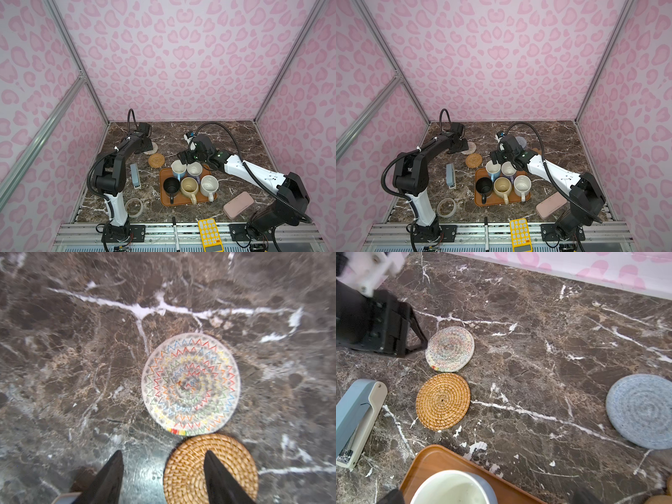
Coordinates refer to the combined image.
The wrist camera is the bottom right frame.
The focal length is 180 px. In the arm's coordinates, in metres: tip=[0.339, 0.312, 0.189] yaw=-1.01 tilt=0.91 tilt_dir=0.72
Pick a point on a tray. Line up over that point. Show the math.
Tray: at (438, 455)
Spot straight below the gripper: (509, 487)
Offset right in the image ≈ -0.112 m
Offset up in the image ≈ 0.046 m
Image right, in the arm's axes = (cos(yaw), sin(yaw)) = (cos(-1.01), sin(-1.01)) = (0.532, -0.847)
Image up, in the arm's axes = (-sin(yaw), cos(yaw)) = (0.847, 0.532)
Move = offset right · image right + offset up · image up = -0.112 · (0.532, -0.847) + 0.046 · (0.847, 0.532) = (-0.021, 0.119) m
Goal = tip + move = (0.339, 0.312) + (-0.021, 0.119) = (0.318, 0.431) m
Length of the move = √((-0.021)² + 0.119²) = 0.121 m
Lined up before the move (within 0.02 m)? 0.121 ≥ 0.02, so no
